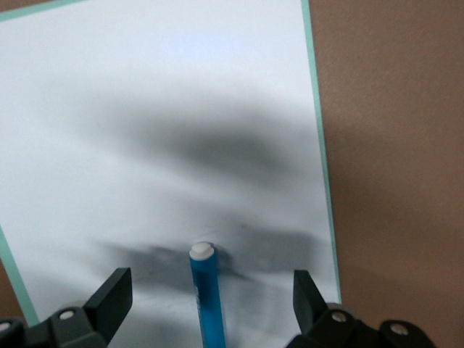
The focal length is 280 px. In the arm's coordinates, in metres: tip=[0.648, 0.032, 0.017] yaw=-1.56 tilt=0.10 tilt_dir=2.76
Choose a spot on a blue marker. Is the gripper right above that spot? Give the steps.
Blue marker: pixel (204, 264)
Going straight down, the gripper lands at: (216, 268)
Offset right in the picture: about -0.008 m
Offset up in the picture: about 0.005 m
Picture right, in the arm's axes = (cos(yaw), sin(yaw)) = (cos(-1.56), sin(-1.56)) = (0.011, -1.000)
Picture up, in the arm's axes = (-sin(yaw), cos(yaw)) = (1.000, 0.011)
Move = offset right * picture right + offset up * picture up = -0.008 * (0.011, -1.000) + 0.005 * (1.000, 0.011) = (0.005, 0.008) m
Target = tip + move = (0.648, 0.032) + (0.005, 0.008) = (0.653, 0.040) m
Distance to move = sqrt(0.005^2 + 0.008^2) = 0.009 m
Lined up (within 0.02 m)? 0.009 < 0.02, so yes
